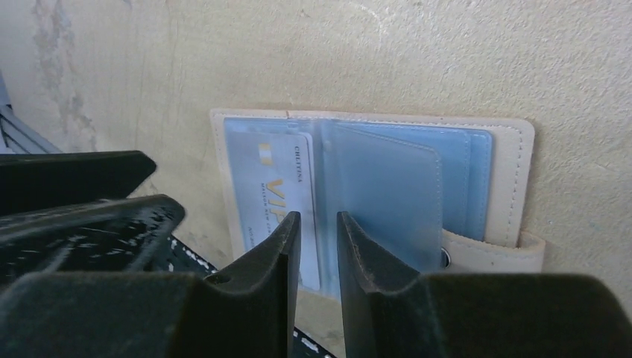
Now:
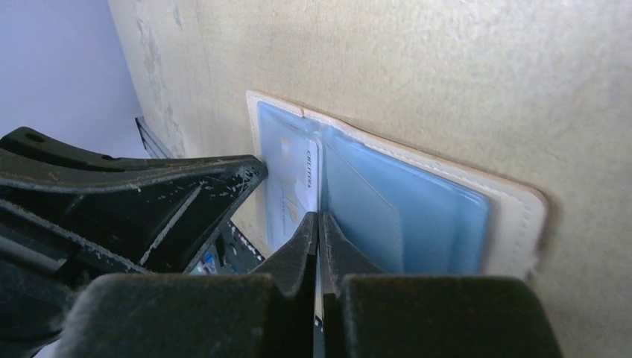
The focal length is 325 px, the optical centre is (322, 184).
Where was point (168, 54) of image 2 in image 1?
[93, 34]
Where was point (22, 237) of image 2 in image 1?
out of view
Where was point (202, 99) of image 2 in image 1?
[150, 92]
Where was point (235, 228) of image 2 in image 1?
[178, 241]
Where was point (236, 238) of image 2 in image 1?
[177, 252]
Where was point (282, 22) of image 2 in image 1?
[313, 24]
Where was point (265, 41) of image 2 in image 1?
[282, 40]
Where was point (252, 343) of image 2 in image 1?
on the gripper
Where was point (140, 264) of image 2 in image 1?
hidden
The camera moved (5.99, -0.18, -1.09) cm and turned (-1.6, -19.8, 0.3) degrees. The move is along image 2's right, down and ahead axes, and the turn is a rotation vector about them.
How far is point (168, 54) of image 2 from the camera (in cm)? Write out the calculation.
Same point in image 1: (93, 34)
Lens distortion: small
Without the rotation = (93, 34) rotated by (1.6, 19.8, -0.3) degrees = (230, 48)
Disparity in x = 230 - 168 = 62 px
Pixels from centre = 230 - 322 = -92 px
Depth = (focal length × move right - pixels from centre × move ahead) / disparity = (325 × 5.99 - (-92) × (-1.09)) / 62 = (1946.75 - 100.28) / 62 = 1846.47 / 62 = 29.8 cm
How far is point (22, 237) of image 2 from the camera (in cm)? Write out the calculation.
Same point in image 1: out of view, so can't triangulate
Estimated depth ≈ 12.8 cm
